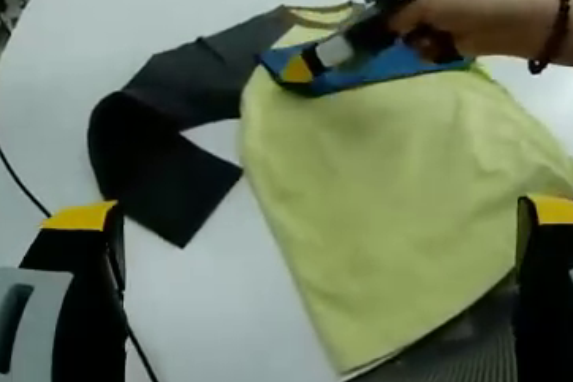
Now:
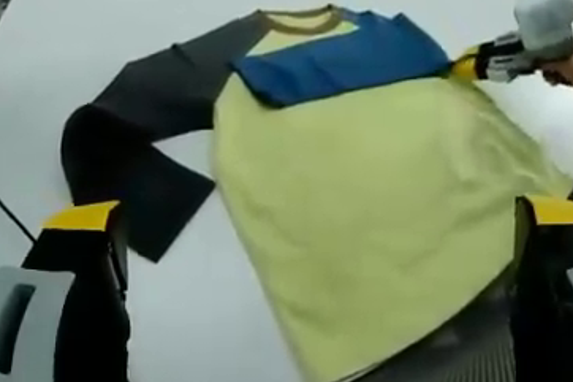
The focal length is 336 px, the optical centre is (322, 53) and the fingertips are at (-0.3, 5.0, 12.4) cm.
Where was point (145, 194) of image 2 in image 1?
[172, 181]
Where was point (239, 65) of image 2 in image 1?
[265, 58]
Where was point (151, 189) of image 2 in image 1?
[177, 176]
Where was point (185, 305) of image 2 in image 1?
[211, 290]
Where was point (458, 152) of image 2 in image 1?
[478, 143]
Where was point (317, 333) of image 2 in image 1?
[344, 316]
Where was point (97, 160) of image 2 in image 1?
[124, 149]
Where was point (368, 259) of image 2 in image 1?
[392, 244]
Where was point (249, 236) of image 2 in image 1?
[276, 222]
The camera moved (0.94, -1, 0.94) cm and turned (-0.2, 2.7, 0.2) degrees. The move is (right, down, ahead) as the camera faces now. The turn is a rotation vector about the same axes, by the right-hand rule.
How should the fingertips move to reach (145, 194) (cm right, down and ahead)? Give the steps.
Same point in image 1: (172, 181)
Lens distortion: too large to triangulate
Depth by eye ~ 22.7 cm
Right of the camera ~ -14.3 cm
Down from the camera ~ 11.3 cm
Offset = (right, down, depth) - fingertips = (-14.3, 11.3, 22.7) - (-0.3, 5.0, 12.4) = (-14.0, 6.3, 10.3) cm
Is that point where the fingertips would close? no
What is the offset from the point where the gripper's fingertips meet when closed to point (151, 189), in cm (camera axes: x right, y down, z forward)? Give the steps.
Same point in image 1: (177, 176)
Lens distortion: too large to triangulate
Depth by eye ~ 23.2 cm
Right of the camera ~ -14.0 cm
Down from the camera ~ 11.0 cm
Offset = (right, down, depth) - fingertips = (-14.0, 11.0, 23.2) - (-0.3, 5.0, 12.4) = (-13.7, 6.0, 10.8) cm
Is that point where the fingertips would close? no
